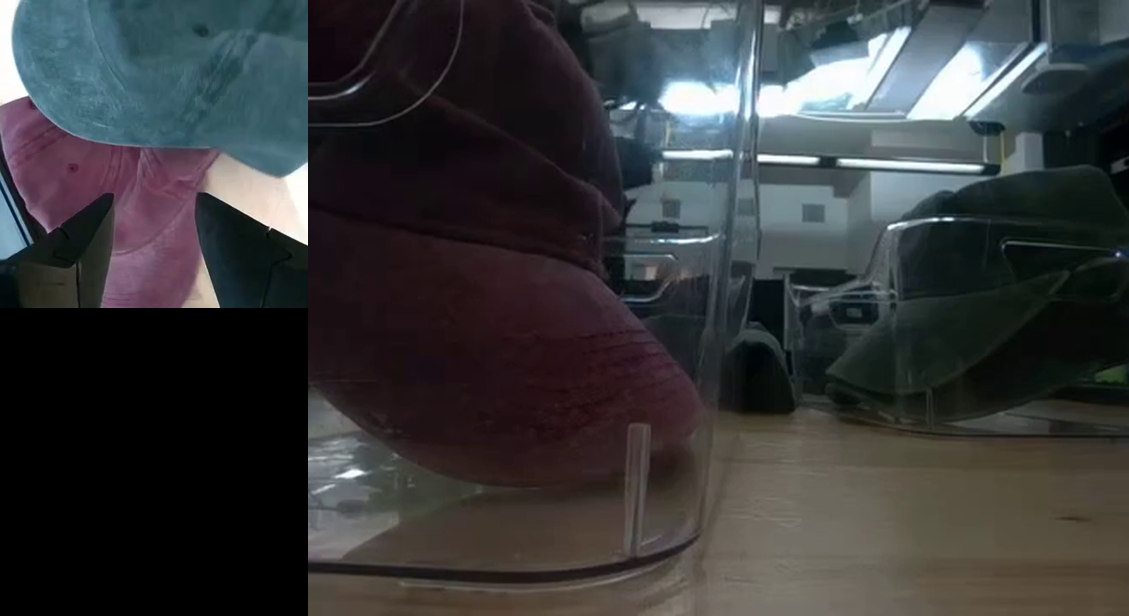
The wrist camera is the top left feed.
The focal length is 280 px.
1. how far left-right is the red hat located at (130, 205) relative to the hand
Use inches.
0.5 in to the left
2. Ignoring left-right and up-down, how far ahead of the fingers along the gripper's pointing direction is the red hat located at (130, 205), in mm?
~58 mm
